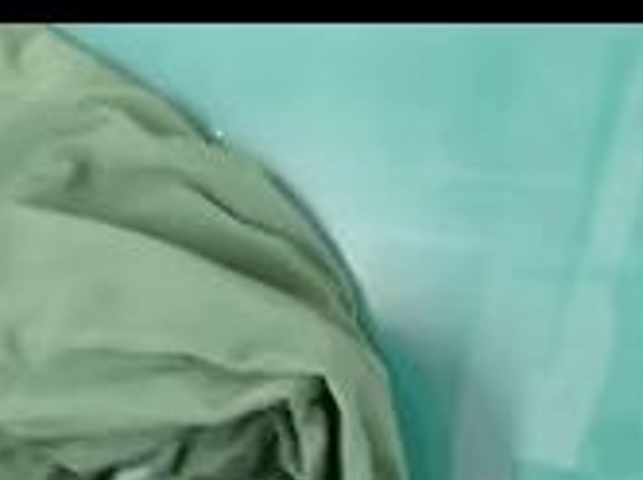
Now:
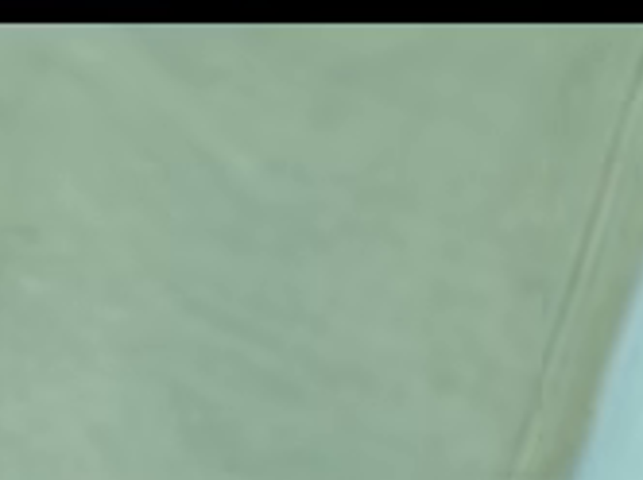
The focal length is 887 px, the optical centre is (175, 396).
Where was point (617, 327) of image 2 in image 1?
out of view
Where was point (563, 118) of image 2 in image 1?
out of view
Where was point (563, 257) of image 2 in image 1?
out of view
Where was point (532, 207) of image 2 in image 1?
out of view
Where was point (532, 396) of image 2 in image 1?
out of view
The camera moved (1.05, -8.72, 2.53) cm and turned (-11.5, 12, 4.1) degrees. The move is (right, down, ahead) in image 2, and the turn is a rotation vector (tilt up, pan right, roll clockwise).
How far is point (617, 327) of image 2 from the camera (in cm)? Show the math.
Same point in image 1: out of view, so can't triangulate
Estimated depth ≈ 34.4 cm
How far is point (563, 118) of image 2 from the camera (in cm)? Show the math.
Same point in image 1: out of view, so can't triangulate
Estimated depth ≈ 33.0 cm
